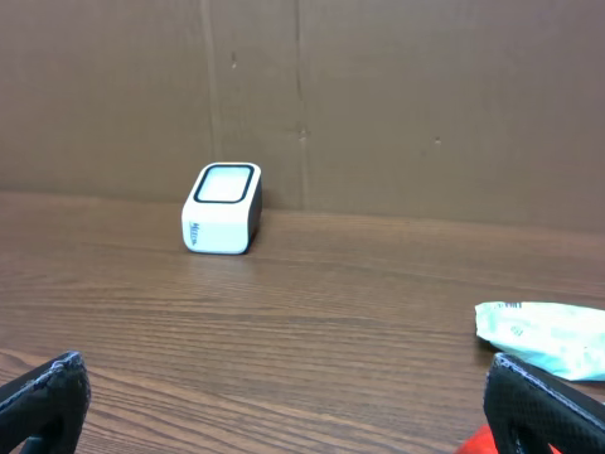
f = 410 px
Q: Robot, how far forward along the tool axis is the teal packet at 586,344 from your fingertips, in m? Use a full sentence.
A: Depth-wise, along the approach, the teal packet at 586,344 lies in front of the fingers by 0.184 meters.
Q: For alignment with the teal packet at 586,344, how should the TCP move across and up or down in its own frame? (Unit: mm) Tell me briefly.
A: Go 239 millimeters to the right and 150 millimeters down.
